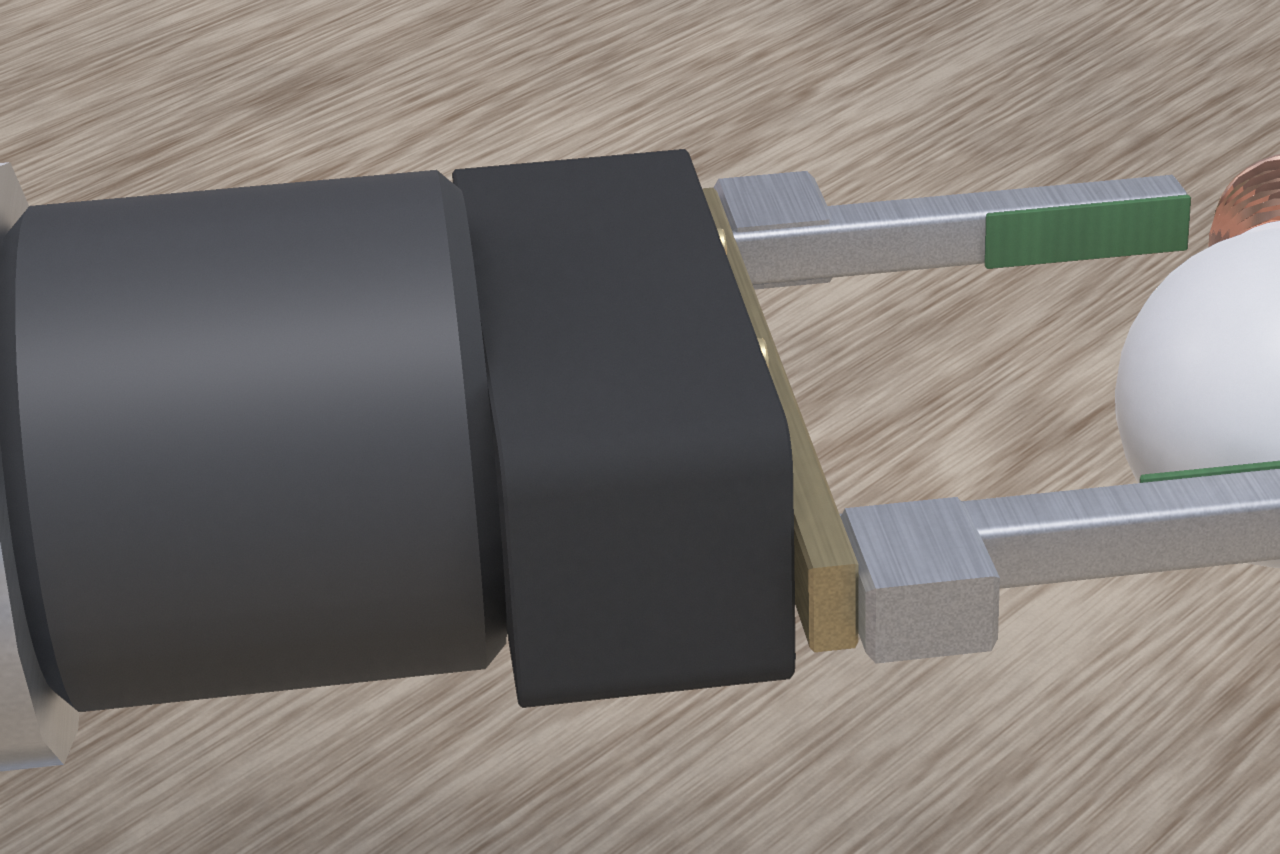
**Question:** Please compare the spot at (638, 602) and the spot at (846, 306) and say which is nearer to the camera.
**Answer:** spot at (638, 602)

**Question:** Which is the more distant of the spot at (467, 590) and the spot at (558, 145)?
**Answer:** spot at (558, 145)

**Question:** How much distance separates the camera from the spot at (1003, 400) (centimeters)?
**Answer:** 64.2

**Question:** camera to the spot at (13, 562) distance pls
Use centimeters.
**Answer:** 32.2

